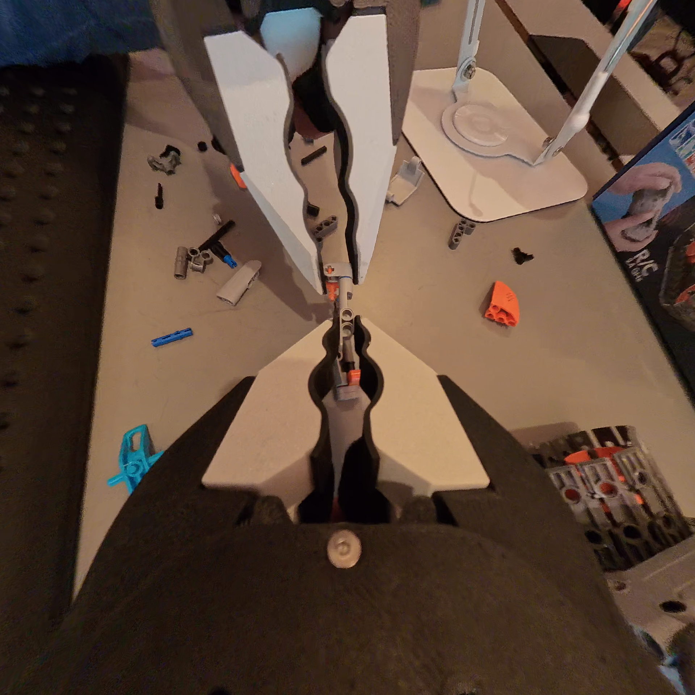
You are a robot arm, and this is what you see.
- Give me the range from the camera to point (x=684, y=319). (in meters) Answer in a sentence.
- From where the picture was taken, point (x=684, y=319) is about 0.227 meters away.
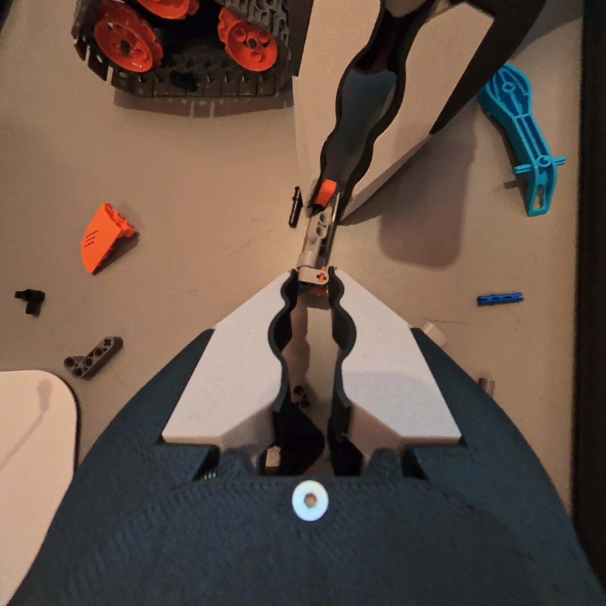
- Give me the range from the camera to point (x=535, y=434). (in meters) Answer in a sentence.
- From where the picture was taken, point (x=535, y=434) is about 0.151 meters away.
